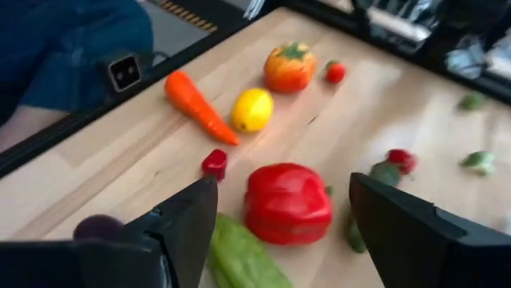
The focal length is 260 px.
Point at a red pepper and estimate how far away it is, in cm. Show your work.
Position in the image: (288, 203)
Edges: (244, 204), (330, 204)
Span in pixels = 330 − 244 = 86 px
Real span ≈ 8.3 cm
Distance = focal length × real span / span in pixels = 260 × 8.3 / 86 = 25.1 cm
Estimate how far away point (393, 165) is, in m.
0.323
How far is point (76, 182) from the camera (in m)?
0.287
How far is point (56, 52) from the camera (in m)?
0.487
